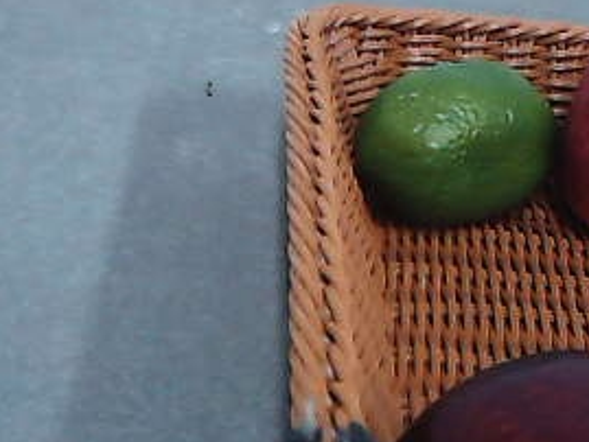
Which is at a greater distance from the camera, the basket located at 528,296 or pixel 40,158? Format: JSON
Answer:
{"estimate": "pixel 40,158"}
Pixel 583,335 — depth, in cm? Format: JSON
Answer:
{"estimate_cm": 31.8}
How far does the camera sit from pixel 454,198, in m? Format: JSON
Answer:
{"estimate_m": 0.339}
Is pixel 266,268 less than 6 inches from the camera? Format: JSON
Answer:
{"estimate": false}
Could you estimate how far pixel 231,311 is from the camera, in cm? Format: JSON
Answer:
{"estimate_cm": 33.1}
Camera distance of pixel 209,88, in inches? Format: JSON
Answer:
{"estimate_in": 18.4}
